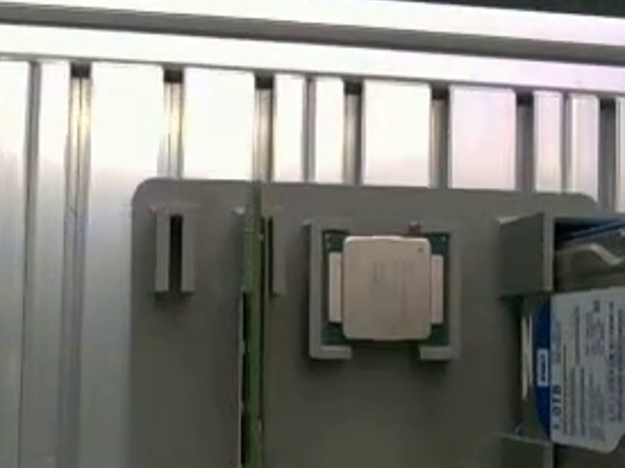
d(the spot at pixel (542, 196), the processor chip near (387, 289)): 0.089 m
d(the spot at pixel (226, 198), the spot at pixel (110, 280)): 0.060 m
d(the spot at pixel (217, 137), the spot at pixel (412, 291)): 0.106 m
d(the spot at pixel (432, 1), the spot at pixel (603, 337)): 1.105 m
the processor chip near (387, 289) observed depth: 0.378 m
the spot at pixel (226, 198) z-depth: 0.382 m
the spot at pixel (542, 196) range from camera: 0.415 m
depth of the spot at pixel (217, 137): 0.391 m
